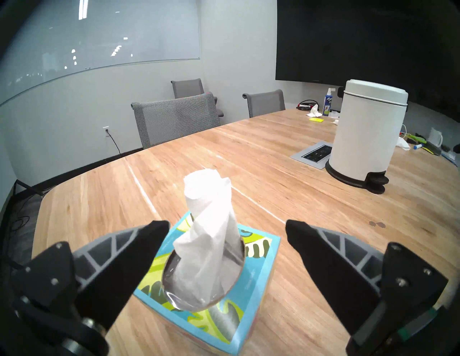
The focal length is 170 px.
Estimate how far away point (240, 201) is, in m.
0.419
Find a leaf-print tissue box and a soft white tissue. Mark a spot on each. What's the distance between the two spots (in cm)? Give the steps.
Leaf-print tissue box: at (221, 328), depth ≈ 10.8 cm
Soft white tissue: at (206, 274), depth ≈ 11.7 cm
Gap in the image plane ≈ 3.9 cm
Depth gap = 11.7 - 10.8 = 0.9 cm
Distance = √(gap in the image plane² + depth gap²) = √(3.9² + 0.9²) = 4.0 cm
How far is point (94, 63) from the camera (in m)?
1.633
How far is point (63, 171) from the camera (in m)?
1.865
